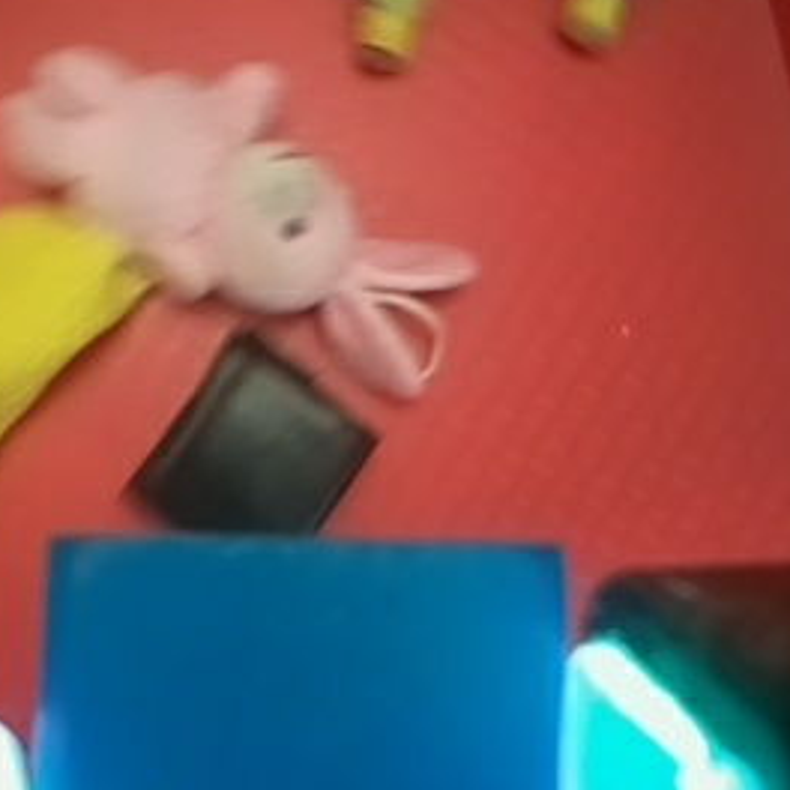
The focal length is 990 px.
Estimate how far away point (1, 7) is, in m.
0.235
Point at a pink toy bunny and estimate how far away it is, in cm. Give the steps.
Position in the image: (240, 219)
Edges: (60, 54), (442, 352)
Span in pixels = √((442 − 60)² + (352 − 54)²) = 484 px
Real span ≈ 10.9 cm
Distance from the camera = focal length × real span ÷ span in pixels = 990 × 10.9 ÷ 484 = 22.3 cm
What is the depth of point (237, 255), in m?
0.208
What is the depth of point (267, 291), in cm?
21.2
